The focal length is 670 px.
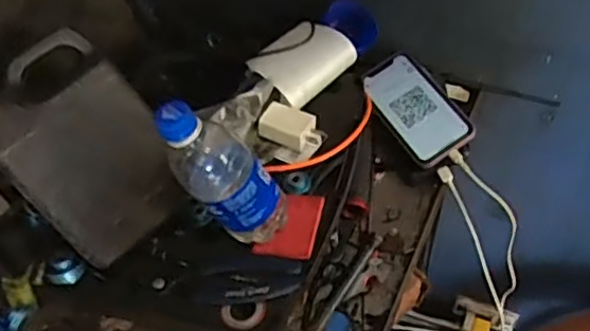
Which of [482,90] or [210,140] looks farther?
[482,90]

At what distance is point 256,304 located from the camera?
0.618 m

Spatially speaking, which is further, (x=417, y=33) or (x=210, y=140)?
(x=417, y=33)

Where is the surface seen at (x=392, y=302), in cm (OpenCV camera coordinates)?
(9.8, 13.9, 66.5)

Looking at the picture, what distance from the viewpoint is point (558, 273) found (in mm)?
1019

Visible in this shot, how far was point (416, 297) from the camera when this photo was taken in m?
1.069

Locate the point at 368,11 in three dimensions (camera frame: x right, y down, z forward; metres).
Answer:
(0.086, -0.179, 0.781)

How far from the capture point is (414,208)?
74.4 cm

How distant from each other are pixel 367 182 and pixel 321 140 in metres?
0.071

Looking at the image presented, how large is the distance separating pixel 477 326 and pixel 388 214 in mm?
597

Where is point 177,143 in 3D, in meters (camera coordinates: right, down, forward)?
(-0.091, -0.017, 0.550)

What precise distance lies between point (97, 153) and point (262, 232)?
159 mm

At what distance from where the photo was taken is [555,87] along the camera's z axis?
0.775 meters

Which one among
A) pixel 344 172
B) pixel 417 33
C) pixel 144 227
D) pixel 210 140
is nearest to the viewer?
pixel 210 140

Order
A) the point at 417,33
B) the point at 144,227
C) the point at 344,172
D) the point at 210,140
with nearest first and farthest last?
the point at 210,140, the point at 144,227, the point at 344,172, the point at 417,33

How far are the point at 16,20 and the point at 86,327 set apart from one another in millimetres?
301

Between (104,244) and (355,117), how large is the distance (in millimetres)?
294

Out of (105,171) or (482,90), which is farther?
(482,90)

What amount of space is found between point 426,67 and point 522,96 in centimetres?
12.6

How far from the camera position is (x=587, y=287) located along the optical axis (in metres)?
1.032

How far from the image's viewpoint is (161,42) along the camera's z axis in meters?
0.846

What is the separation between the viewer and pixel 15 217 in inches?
27.17

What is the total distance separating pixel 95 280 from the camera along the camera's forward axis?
0.666 meters
